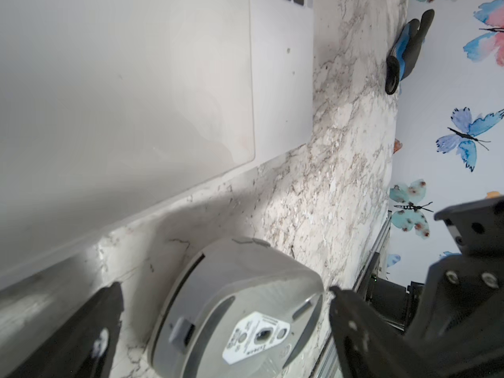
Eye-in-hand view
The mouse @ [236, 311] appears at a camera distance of 4.2 inches.
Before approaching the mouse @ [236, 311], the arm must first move 0.2 inches to the right and 0.6 inches down.
